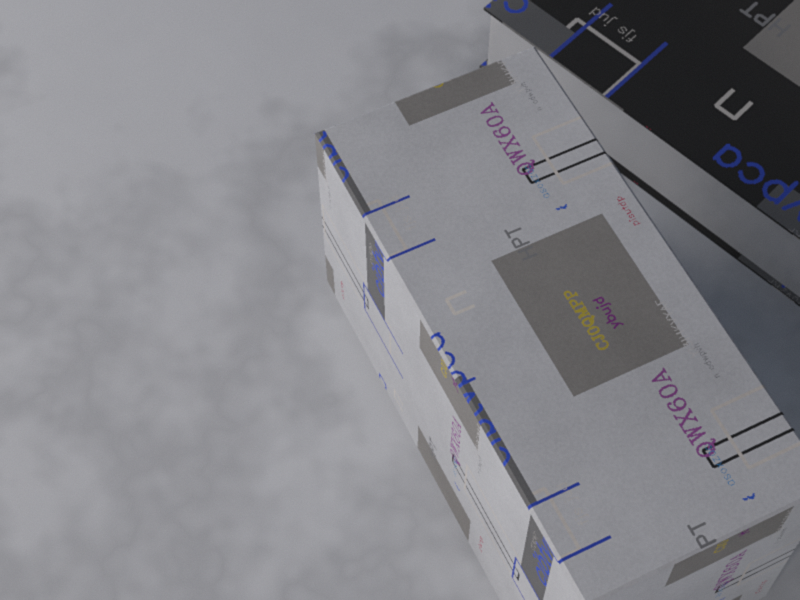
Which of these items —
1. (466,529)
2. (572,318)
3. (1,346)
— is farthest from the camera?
(1,346)

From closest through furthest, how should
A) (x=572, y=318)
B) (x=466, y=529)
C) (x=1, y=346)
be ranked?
(x=572, y=318) < (x=466, y=529) < (x=1, y=346)

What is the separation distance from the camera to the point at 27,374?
43.0 centimetres

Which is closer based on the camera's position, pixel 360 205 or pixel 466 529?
pixel 360 205

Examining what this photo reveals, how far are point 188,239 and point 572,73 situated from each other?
12.2 centimetres

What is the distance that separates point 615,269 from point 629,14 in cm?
12.5

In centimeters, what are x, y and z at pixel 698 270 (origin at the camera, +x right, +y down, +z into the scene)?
(8.7, -0.9, 44.7)

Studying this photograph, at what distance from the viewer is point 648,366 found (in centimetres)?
34.8

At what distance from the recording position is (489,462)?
13.69 inches

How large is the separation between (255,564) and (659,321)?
12.7 cm

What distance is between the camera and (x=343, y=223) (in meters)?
0.392

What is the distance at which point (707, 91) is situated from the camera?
1.454 ft

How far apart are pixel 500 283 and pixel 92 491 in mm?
131

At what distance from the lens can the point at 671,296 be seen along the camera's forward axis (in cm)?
35.7

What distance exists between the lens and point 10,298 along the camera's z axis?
0.442 m

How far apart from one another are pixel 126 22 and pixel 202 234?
8.6cm

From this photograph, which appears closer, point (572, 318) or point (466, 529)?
point (572, 318)

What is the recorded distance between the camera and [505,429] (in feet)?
1.117

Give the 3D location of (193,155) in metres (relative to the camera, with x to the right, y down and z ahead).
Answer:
(-0.063, -0.044, 0.467)

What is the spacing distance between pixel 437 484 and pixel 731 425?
98mm

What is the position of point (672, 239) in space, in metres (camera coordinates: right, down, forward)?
(0.080, -0.018, 0.452)

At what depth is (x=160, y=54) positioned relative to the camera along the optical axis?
19.15 inches
